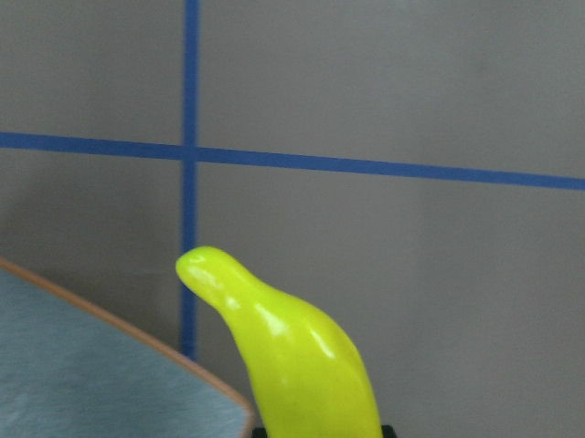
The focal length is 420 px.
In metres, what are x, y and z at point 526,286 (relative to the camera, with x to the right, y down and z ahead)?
(0.181, 0.050, 0.327)

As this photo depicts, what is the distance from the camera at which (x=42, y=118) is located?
27.8cm

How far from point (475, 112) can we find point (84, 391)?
32.6 centimetres

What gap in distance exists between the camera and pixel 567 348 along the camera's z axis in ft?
1.077

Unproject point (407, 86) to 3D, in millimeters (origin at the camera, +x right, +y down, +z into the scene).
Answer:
(87, -102, 322)

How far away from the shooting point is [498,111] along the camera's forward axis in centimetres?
33.3

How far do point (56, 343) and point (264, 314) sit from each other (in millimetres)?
152

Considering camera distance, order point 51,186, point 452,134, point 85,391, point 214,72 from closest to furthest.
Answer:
point 85,391 < point 51,186 < point 214,72 < point 452,134

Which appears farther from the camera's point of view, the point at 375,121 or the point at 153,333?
the point at 375,121

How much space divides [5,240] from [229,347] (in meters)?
0.160

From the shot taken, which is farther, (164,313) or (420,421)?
(420,421)

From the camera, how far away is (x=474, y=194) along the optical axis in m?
0.325

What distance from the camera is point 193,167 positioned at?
0.292 m

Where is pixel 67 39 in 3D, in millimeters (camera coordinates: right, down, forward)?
(-151, -122, 284)

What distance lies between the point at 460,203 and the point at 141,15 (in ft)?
0.878

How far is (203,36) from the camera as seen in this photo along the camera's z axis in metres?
0.299

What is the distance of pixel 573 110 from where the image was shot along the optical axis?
0.345 meters

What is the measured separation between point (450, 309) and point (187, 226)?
20.0 cm

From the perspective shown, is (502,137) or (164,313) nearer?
(164,313)

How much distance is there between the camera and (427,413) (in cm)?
30.6

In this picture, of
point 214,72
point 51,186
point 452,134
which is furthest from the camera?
point 452,134

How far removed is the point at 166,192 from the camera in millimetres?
288

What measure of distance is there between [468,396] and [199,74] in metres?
0.304
